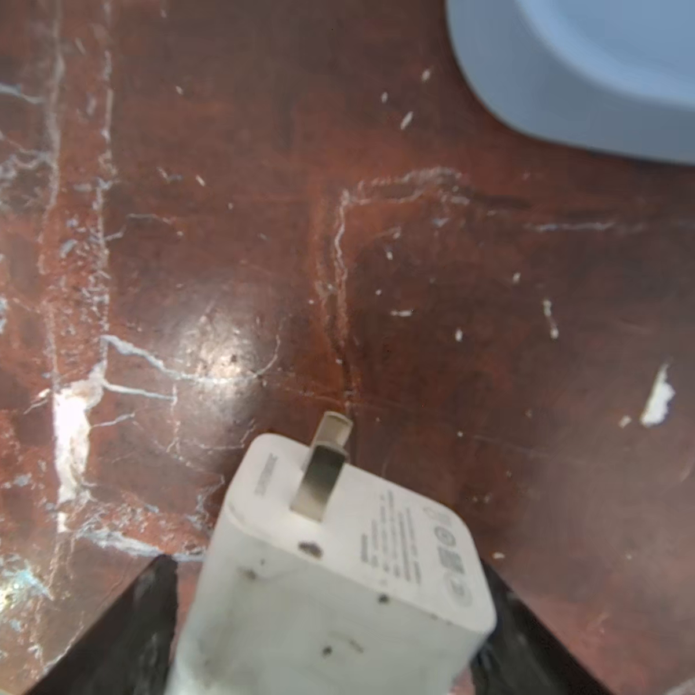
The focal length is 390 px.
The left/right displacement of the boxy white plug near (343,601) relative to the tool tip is 0.6 cm to the right.
